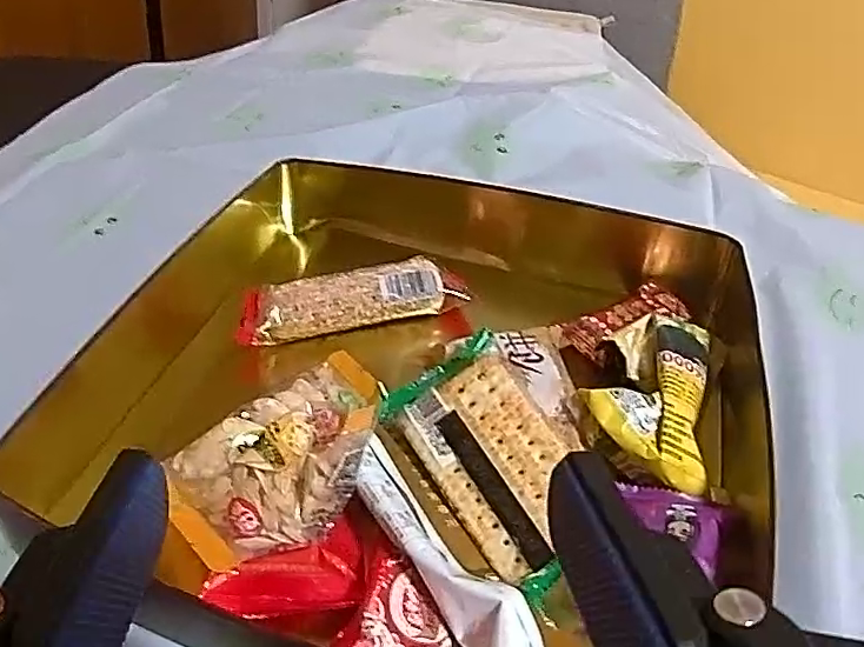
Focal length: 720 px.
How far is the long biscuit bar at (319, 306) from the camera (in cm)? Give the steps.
Physical size ≈ 11.1 cm
Opposite edges: (240, 322), (456, 280)
Size in the image = √((456 − 240)² + (322 − 280)²) = 220 px
Distance = focal length × physical size ÷ size in the image = 720 × 11.1 ÷ 220 = 36.3 cm
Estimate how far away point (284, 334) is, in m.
0.36
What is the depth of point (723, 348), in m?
0.34
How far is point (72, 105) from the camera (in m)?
0.64
